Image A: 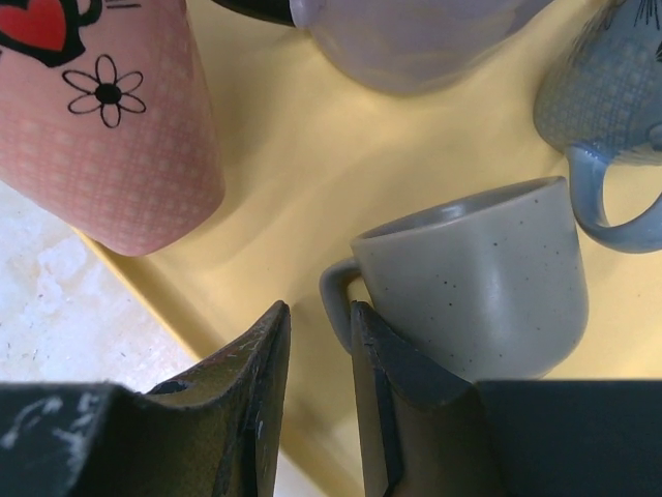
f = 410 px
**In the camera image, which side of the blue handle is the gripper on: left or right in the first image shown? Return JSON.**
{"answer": "left"}

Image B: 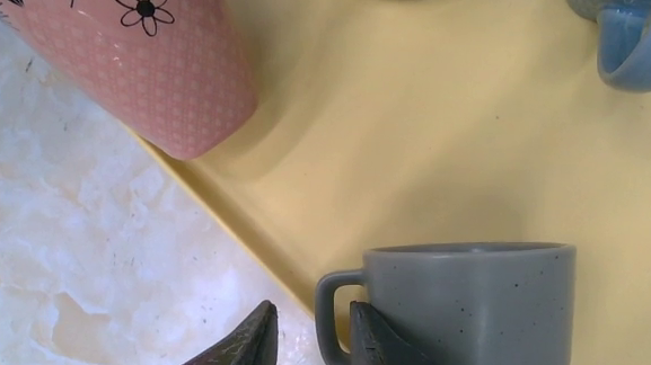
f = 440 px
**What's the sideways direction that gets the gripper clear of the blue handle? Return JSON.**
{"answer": "left"}

